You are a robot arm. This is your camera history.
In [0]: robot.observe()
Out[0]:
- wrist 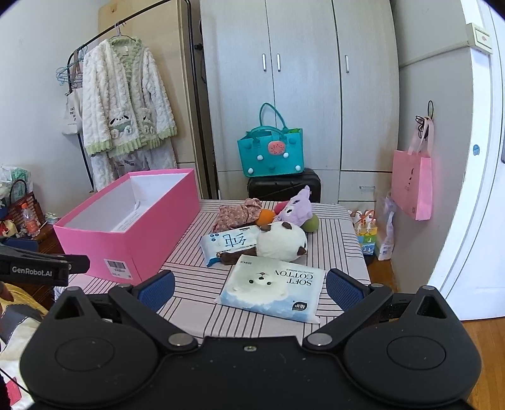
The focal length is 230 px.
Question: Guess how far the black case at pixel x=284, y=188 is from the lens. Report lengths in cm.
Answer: ~110.2 centimeters

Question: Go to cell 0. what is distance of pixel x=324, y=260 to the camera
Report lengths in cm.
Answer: ~39.5 centimeters

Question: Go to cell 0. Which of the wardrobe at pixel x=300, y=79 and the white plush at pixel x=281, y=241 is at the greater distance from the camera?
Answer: the wardrobe

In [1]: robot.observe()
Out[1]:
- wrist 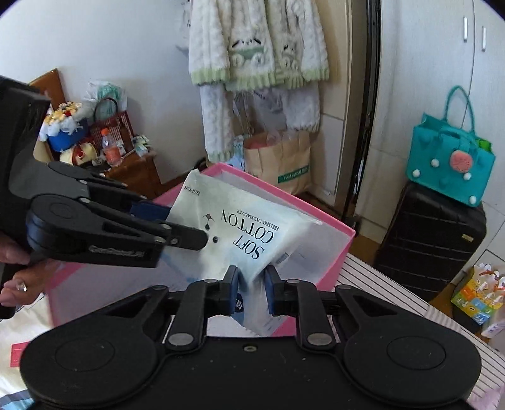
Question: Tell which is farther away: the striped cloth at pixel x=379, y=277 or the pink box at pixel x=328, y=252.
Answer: the striped cloth

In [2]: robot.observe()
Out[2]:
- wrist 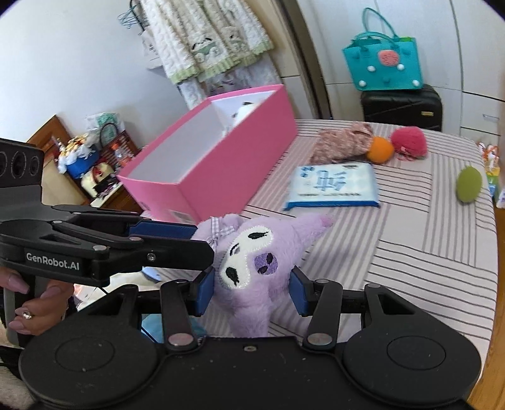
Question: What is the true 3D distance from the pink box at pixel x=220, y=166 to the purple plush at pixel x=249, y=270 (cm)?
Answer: ~19.6 centimeters

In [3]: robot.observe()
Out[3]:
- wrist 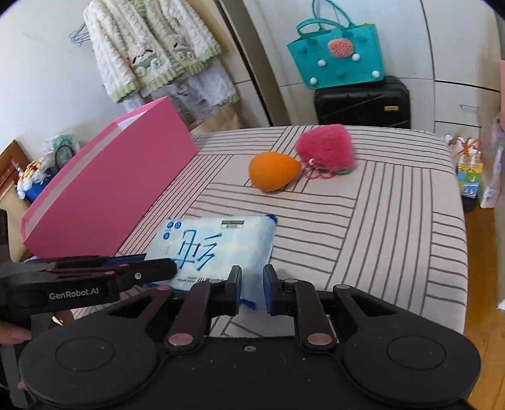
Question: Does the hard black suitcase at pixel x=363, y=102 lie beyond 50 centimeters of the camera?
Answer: yes

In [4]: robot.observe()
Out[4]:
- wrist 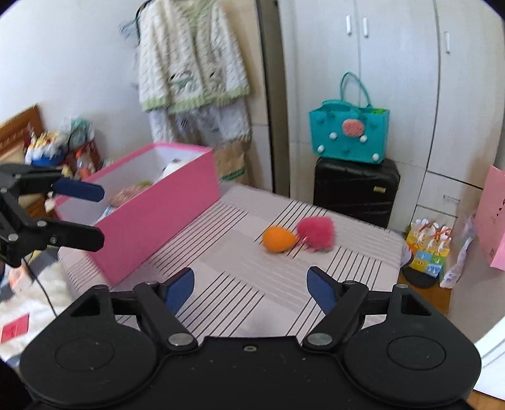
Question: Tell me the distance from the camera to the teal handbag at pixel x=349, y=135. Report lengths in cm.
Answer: ~78.9 centimeters

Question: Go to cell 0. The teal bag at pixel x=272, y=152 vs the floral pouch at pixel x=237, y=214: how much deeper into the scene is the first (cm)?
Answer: ~57.4 centimeters

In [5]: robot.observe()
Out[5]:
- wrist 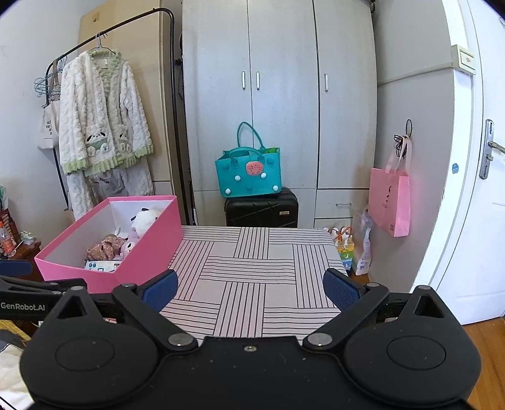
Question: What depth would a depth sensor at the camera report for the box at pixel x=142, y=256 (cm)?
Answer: ~35.6 centimeters

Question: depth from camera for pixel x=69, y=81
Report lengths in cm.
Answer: ~69.2 centimeters

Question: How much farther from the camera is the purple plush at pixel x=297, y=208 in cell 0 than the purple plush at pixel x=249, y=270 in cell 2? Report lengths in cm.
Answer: 27.4 centimeters

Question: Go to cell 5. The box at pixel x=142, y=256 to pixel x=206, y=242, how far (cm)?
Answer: ~21.0 centimeters

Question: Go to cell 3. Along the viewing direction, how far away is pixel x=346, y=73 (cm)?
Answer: ~63.3 centimeters

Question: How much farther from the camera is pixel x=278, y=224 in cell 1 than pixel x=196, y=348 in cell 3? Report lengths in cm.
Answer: 9.9 centimeters

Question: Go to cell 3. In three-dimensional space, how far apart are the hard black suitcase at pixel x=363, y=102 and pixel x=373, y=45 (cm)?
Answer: ~21.0 centimeters

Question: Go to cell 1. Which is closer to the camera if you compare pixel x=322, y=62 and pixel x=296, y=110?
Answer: pixel x=322, y=62

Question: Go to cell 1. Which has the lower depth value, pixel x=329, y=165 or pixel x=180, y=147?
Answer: pixel x=329, y=165

